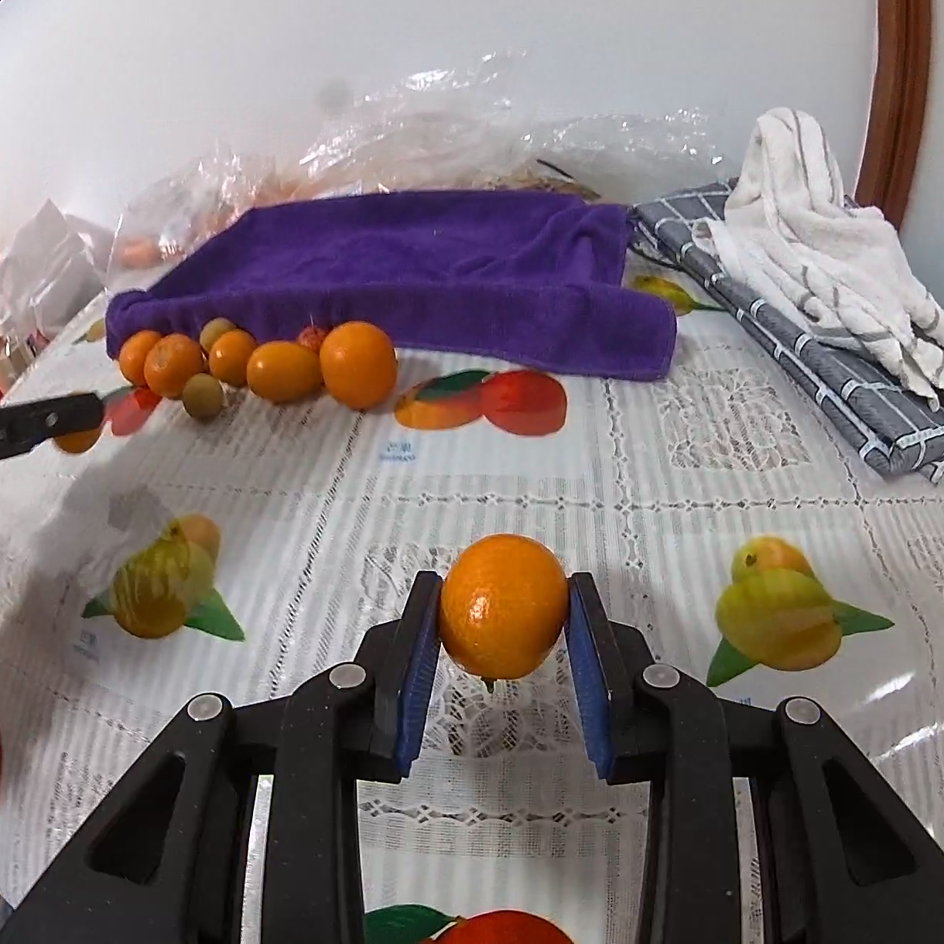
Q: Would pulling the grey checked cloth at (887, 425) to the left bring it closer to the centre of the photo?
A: yes
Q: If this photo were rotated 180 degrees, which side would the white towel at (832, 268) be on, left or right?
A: left
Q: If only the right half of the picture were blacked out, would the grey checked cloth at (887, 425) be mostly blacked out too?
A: yes
